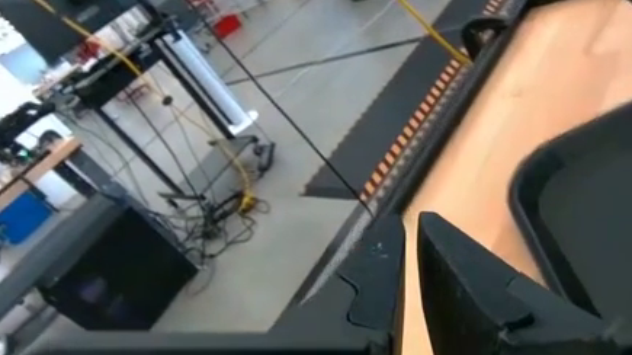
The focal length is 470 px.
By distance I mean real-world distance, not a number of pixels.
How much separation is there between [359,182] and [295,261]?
17.14 inches

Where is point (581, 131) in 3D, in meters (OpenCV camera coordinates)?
(0.238, -0.041, 0.396)

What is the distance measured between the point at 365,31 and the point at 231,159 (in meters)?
1.48

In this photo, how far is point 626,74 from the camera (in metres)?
0.44

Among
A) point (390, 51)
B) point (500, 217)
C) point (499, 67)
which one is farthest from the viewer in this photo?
point (390, 51)

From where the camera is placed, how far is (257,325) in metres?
1.81

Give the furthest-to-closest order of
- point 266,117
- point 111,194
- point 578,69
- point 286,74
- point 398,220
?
1. point 286,74
2. point 266,117
3. point 111,194
4. point 578,69
5. point 398,220

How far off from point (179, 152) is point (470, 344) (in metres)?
3.50

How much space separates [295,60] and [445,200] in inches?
145.62

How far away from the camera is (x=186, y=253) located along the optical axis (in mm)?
2362

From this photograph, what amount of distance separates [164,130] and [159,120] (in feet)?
0.26

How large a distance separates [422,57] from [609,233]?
2.46m

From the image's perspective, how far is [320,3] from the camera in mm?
4965

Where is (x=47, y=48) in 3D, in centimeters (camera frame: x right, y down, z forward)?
(-128.9, -62.3, 238.2)

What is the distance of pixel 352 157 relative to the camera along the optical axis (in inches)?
89.12

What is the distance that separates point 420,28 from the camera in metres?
2.99

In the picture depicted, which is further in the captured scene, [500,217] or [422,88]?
[422,88]

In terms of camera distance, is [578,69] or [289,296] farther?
[289,296]

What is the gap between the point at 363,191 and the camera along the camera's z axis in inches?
78.76

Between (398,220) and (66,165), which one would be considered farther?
(66,165)

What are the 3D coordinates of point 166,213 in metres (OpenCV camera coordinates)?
(-0.871, 0.206, 2.886)

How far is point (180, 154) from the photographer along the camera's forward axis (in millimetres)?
3396

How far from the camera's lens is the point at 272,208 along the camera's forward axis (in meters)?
2.39
